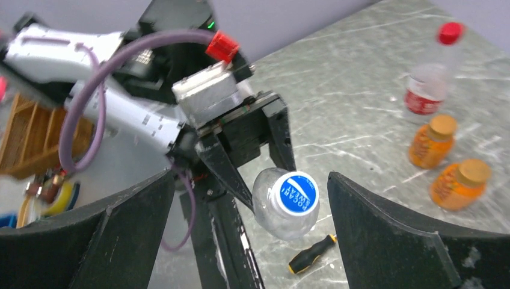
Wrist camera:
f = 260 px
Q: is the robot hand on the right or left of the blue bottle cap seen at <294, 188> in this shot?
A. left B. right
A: A
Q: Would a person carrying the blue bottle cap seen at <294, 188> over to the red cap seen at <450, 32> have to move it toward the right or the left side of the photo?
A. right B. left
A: A
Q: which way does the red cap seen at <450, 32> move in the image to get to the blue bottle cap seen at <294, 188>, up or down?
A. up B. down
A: B
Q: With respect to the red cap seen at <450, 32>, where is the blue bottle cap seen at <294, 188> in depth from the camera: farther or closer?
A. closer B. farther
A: A
